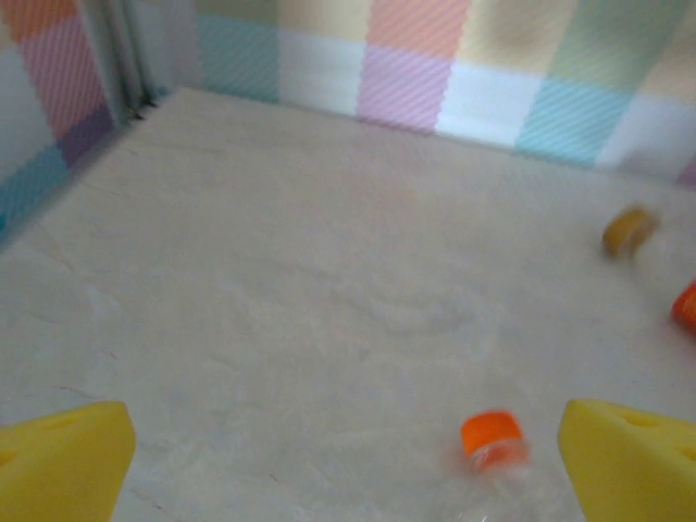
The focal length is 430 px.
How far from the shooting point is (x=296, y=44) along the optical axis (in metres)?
0.427

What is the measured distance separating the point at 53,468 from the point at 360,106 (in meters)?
0.445

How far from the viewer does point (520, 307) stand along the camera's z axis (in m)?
0.309

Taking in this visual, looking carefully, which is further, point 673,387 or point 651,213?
point 651,213

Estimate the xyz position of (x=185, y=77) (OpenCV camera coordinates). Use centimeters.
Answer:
(-17.5, -20.6, 47.4)

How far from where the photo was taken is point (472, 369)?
269 mm

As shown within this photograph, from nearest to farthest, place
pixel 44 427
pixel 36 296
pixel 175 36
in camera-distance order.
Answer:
pixel 44 427 → pixel 36 296 → pixel 175 36

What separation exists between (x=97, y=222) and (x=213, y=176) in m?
0.100

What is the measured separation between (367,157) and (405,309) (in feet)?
0.604

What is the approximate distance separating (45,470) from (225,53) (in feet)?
1.518

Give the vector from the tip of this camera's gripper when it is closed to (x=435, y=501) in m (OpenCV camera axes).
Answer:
(0.047, 0.086, 0.122)

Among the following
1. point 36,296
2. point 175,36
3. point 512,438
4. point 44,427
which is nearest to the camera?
point 44,427

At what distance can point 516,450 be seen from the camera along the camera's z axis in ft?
0.687

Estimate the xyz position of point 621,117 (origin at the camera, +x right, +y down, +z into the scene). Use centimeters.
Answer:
(27.7, -14.3, 41.9)

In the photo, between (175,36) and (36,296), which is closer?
(36,296)

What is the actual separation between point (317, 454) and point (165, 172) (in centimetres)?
26.8

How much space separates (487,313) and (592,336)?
0.075 m

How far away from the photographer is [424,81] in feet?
1.409

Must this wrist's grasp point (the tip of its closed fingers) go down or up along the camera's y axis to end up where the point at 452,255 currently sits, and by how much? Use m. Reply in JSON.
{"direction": "up", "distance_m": 0.041}

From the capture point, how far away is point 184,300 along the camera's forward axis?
0.279 m

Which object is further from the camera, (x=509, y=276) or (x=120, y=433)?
(x=509, y=276)

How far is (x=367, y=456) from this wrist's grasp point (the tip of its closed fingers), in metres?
0.150

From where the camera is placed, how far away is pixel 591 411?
8.3cm

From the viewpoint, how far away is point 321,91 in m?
0.457

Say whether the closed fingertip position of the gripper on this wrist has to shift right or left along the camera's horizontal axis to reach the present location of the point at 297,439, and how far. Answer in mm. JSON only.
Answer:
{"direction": "left", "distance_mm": 24}

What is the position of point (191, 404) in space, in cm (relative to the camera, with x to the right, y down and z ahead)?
(-8.2, 7.8, 23.4)

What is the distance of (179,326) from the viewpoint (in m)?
0.266
